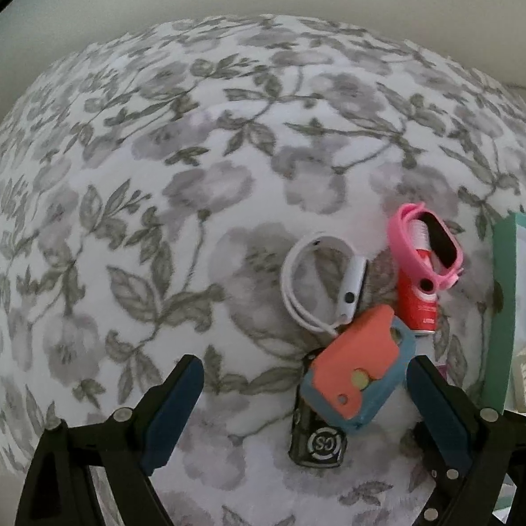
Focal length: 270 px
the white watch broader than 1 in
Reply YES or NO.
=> YES
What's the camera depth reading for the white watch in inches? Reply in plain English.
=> The range from the camera to the white watch is 5.6 in.
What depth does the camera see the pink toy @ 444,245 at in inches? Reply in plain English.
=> The picture puts the pink toy @ 444,245 at a depth of 6.5 in.
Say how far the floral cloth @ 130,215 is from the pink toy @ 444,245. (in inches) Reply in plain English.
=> The segment joining the floral cloth @ 130,215 and the pink toy @ 444,245 has a length of 9.1 in.
